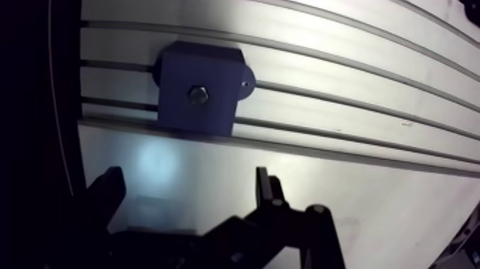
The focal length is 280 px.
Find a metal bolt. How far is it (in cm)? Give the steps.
Position in the image: (198, 96)
Opposite edges: (188, 95), (208, 95)
Size in pixels = 208 − 188 = 20 px
Physical size ≈ 1.8 cm
Depth = focal length × physical size ÷ size in pixels = 280 × 1.8 ÷ 20 = 25.2 cm
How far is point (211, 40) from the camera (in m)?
0.292
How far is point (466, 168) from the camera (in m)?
0.402
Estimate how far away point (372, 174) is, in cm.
37.8
